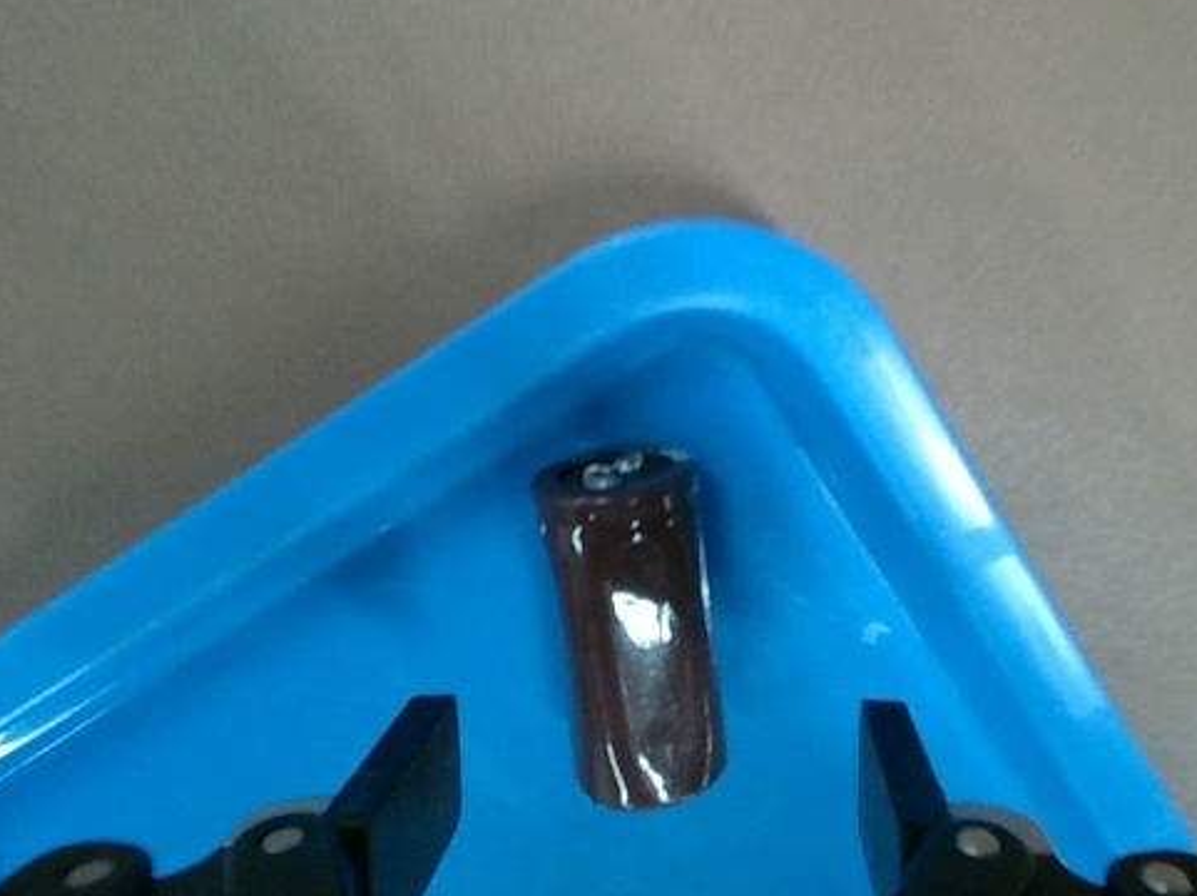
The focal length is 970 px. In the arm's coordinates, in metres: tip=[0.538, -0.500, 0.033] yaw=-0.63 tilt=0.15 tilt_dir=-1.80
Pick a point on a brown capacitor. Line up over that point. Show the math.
Brown capacitor: at (635, 623)
Going straight down, the gripper lands at: (656, 743)
Error right in the image ≈ -0.003 m
Error up in the image ≈ 0.023 m
Image right, in the arm's axes = (cos(yaw), sin(yaw)) = (cos(-0.63), sin(-0.63)) = (0.808, -0.589)
Image up, in the arm's axes = (-sin(yaw), cos(yaw)) = (0.589, 0.808)
Move = error right * image right + error up * image up = -0.003 * (0.808, -0.589) + 0.023 * (0.589, 0.808) = (0.011, 0.020) m
New position = tip + move = (0.538, -0.500) + (0.011, 0.020) = (0.549, -0.480) m
Length of the move = sqrt(0.011^2 + 0.020^2) = 0.023 m
Lined up before moving (within 0.02 m)? 0.023 >= 0.02, so no
